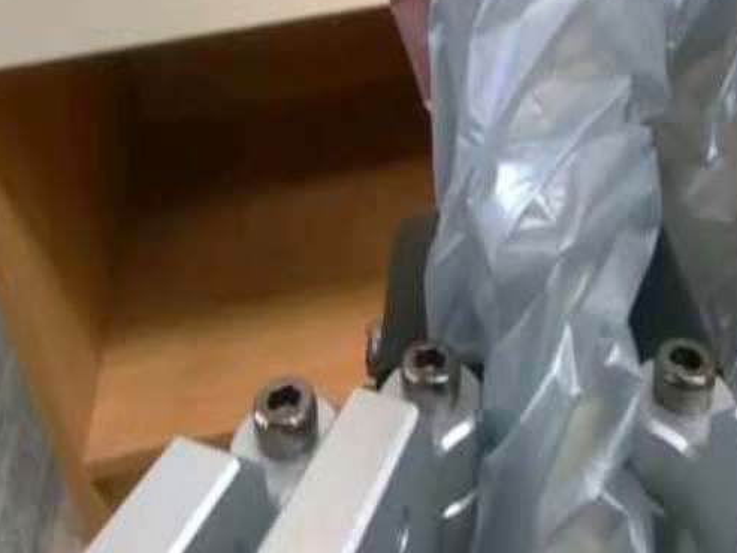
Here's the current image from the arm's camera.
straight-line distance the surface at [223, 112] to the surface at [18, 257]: 0.311m
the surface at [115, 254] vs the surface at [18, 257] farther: the surface at [115, 254]
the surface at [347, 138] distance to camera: 0.656m
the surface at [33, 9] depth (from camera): 0.327m
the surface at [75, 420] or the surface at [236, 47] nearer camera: the surface at [75, 420]
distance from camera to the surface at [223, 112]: 0.696m
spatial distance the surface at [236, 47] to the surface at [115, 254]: 0.189m
